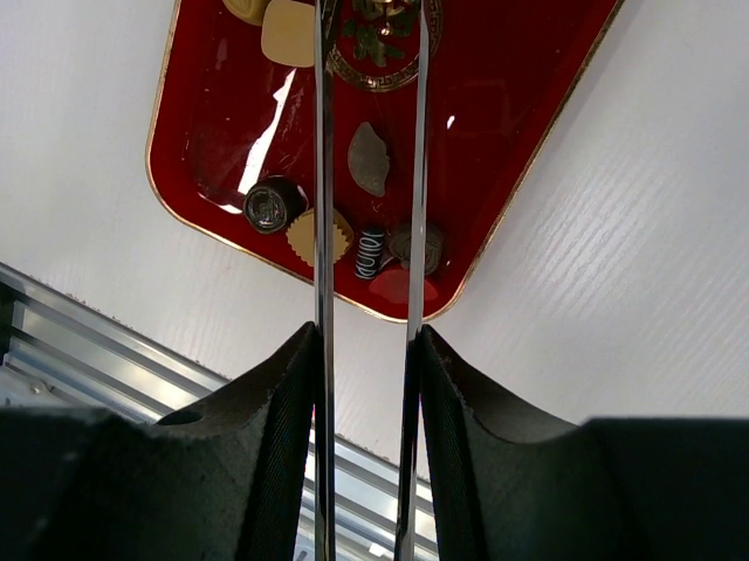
Q: I want a half-size crop that excludes the part of the red tray @ [232, 125]. Which half do I discard, left or right?
[a] right
[b] left
A: [b]
Q: To fix the centring error on the red tray @ [232, 125], should the camera be rotated right or left?
[a] left
[b] right
A: [a]
